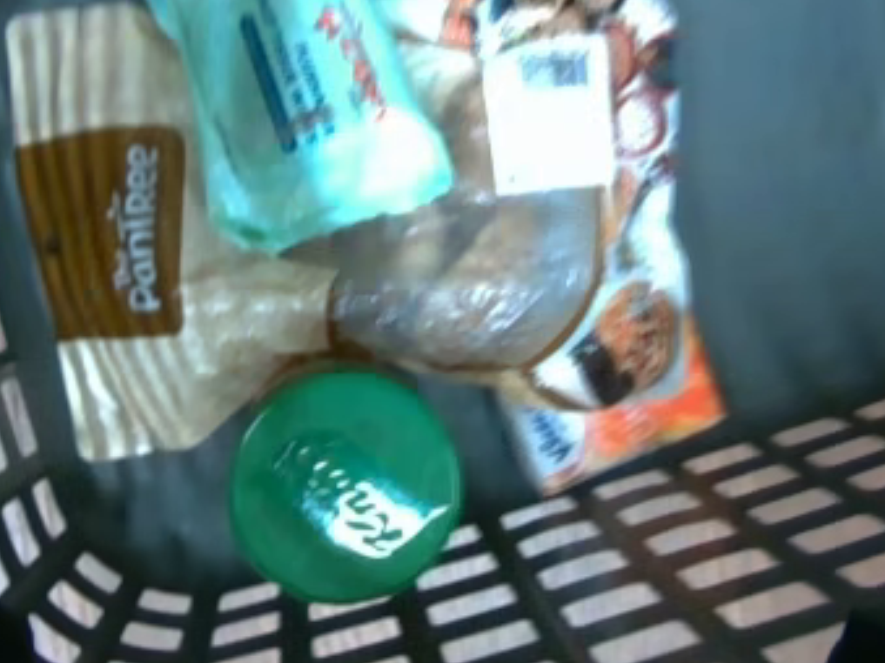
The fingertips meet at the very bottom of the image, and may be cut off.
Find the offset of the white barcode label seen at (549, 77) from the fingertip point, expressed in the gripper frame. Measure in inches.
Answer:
Right: 1.6in, up: 1.2in and forward: 8.2in
